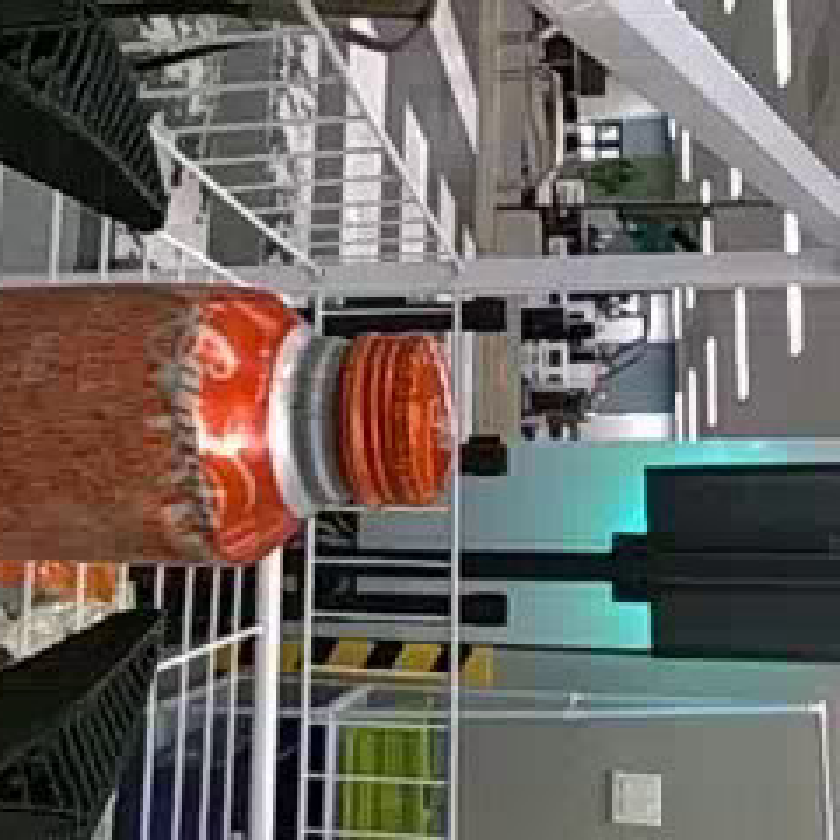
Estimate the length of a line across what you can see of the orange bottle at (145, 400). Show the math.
True size ≈ 6.0 cm
Edge pixels: (145, 285), (145, 561)
Size in the image = 561 − 285 = 276 px
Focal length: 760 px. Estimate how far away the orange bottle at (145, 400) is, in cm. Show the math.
Distance from the camera = focal length × true size ÷ size in the image = 760 × 6.0 ÷ 276 = 16.5 cm
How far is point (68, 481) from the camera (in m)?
0.153
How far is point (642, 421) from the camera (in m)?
8.280
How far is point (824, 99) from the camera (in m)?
5.113
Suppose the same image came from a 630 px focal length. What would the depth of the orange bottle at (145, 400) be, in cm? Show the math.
Distance from the camera = focal length × true size ÷ size in the image = 630 × 6.0 ÷ 276 = 13.7 cm
